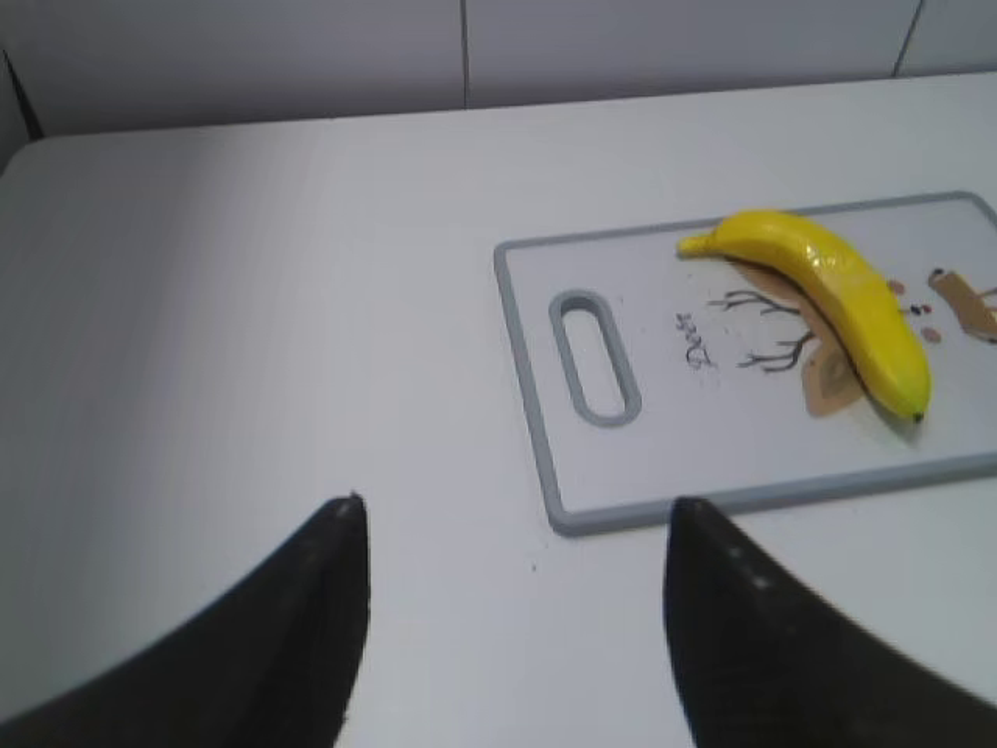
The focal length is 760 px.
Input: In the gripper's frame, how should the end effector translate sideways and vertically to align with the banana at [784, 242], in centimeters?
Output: 17.9 cm right, 3.6 cm down
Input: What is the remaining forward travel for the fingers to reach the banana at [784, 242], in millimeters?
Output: 393 mm
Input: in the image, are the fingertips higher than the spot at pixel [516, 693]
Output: yes
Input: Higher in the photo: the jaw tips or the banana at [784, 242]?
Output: the banana at [784, 242]
